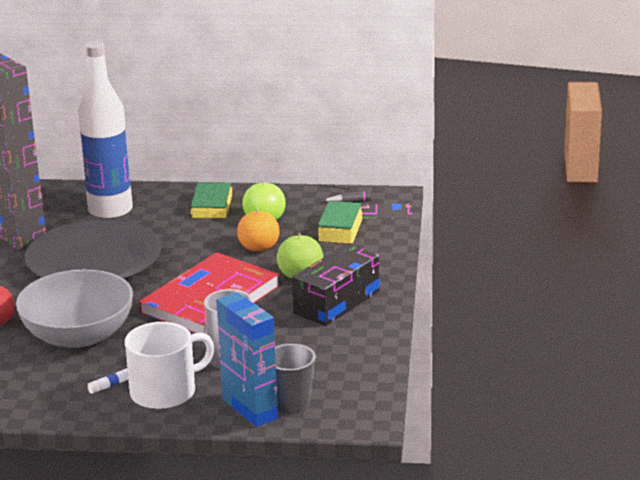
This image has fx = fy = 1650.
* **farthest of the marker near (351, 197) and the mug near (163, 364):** marker
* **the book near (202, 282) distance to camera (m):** 2.6
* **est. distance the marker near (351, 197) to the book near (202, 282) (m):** 0.4
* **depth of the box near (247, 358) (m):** 2.2
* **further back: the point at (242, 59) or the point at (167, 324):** point at (242, 59)
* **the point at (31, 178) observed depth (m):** 2.7
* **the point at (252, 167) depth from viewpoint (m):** 3.2
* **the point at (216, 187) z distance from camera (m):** 2.9
